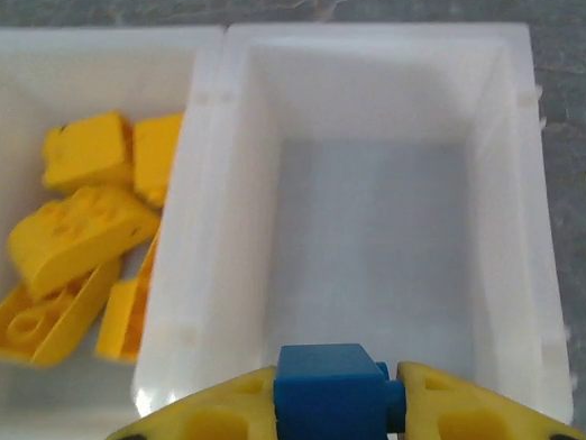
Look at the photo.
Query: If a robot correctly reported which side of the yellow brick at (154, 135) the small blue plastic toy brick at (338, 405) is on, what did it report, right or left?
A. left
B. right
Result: B.
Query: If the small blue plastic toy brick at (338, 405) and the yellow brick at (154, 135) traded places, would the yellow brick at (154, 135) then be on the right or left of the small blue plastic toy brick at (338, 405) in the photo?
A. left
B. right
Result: B.
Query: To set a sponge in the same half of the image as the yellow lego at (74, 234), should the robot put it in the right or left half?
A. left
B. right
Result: A.
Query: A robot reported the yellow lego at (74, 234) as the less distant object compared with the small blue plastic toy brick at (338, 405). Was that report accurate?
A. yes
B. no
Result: B.
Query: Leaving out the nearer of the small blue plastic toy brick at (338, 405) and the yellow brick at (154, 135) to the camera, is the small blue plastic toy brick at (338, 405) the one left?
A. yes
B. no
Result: B.
